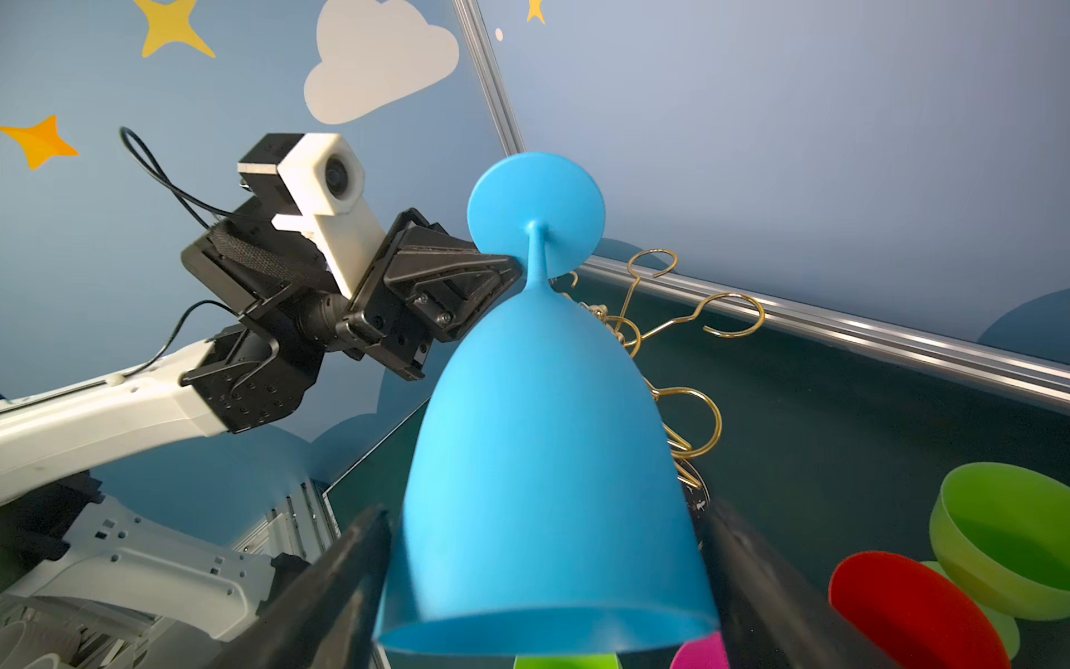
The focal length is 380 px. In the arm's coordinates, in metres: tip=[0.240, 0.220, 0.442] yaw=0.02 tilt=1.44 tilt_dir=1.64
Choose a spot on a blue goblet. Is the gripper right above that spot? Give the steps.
Blue goblet: pixel (544, 463)
Where the gripper would land: (534, 521)
Offset right in the picture ≈ 0.011 m
Offset up in the picture ≈ -0.004 m
Picture right, in the arm's axes = (cos(yaw), sin(yaw)) = (cos(0.02), sin(0.02)) = (1.000, 0.020)
Picture up, in the arm's axes = (-sin(yaw), cos(yaw)) = (-0.020, 1.000)
Move = offset right * picture right + offset up * picture up = 0.011 * (1.000, 0.020) + (-0.004) * (-0.020, 1.000) = (0.011, -0.004) m
New position = tip + move = (0.240, 0.220) + (0.011, -0.004) = (0.251, 0.216) m
Length of the move = sqrt(0.011^2 + (-0.004)^2) = 0.012 m
Lined up (within 0.02 m)? 0.012 < 0.02, so yes
